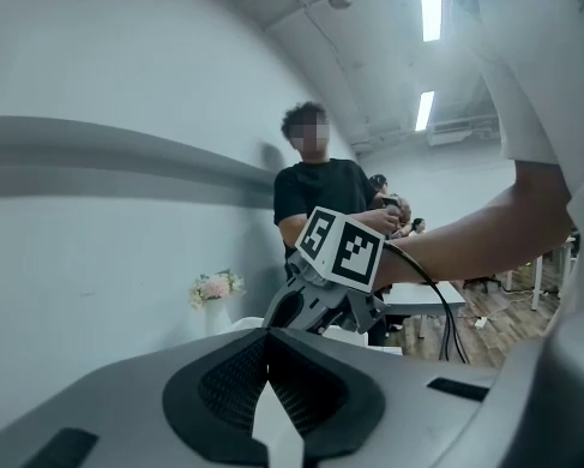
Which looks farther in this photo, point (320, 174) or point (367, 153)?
point (367, 153)

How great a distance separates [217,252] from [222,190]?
11.84 inches

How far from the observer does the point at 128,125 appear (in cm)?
33.7

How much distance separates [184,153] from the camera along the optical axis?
54.5 cm

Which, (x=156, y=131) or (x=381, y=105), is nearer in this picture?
(x=156, y=131)

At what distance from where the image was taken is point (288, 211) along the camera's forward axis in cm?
73.9

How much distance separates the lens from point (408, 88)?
2097mm

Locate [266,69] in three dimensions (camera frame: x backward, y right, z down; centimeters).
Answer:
(-102.4, -15.0, -119.2)

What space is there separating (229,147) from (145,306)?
2.234 ft

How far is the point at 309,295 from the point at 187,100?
747 millimetres

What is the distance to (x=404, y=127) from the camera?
10.177 ft

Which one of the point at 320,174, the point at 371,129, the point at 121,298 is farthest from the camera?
the point at 371,129

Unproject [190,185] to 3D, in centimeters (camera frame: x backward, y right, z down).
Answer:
(-66.5, -42.0, -20.5)

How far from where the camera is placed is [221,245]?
30.76 inches

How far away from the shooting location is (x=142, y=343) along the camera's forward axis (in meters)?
0.431

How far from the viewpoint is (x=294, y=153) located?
1.150m

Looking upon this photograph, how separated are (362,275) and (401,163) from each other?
4357 mm

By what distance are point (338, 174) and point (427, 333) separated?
1923 millimetres

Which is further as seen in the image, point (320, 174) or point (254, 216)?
point (254, 216)

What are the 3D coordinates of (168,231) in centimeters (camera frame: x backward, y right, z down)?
(-57.5, -45.3, -1.1)

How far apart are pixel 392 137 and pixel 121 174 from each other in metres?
4.366

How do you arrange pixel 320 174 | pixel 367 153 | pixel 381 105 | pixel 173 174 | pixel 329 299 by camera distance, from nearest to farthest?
pixel 329 299
pixel 173 174
pixel 320 174
pixel 381 105
pixel 367 153

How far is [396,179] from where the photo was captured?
359.4cm
